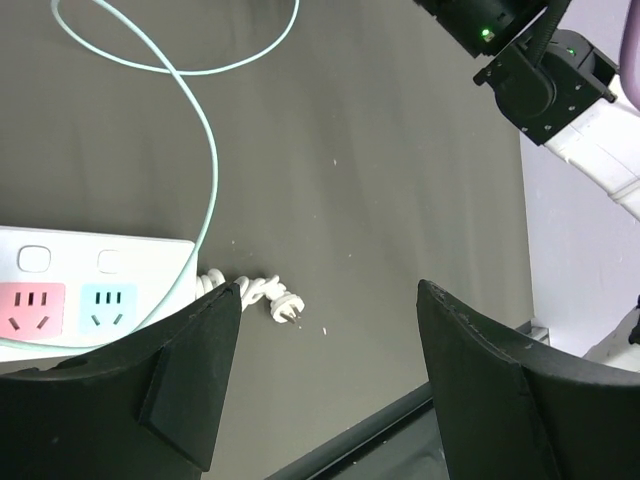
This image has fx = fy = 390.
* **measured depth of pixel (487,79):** 302 mm
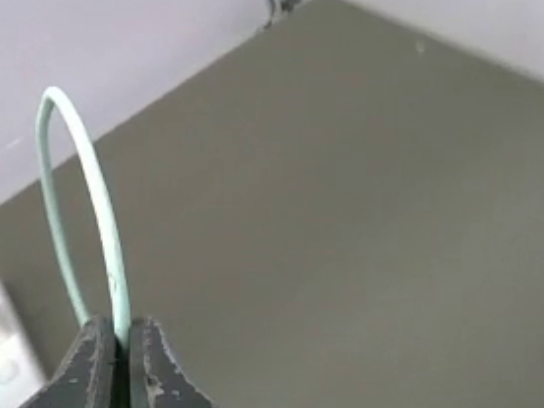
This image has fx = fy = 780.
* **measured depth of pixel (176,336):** 542 mm
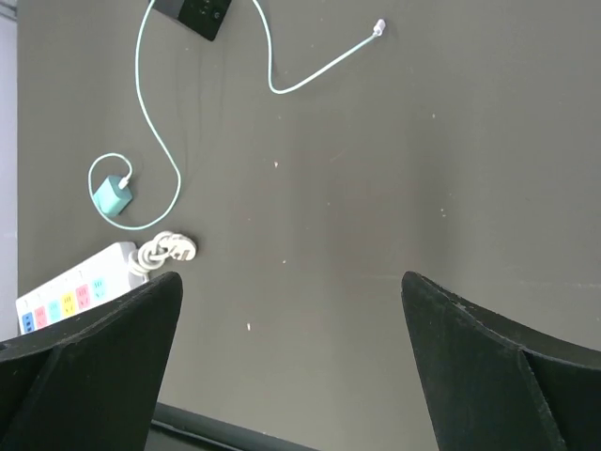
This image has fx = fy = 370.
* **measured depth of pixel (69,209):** 606 mm
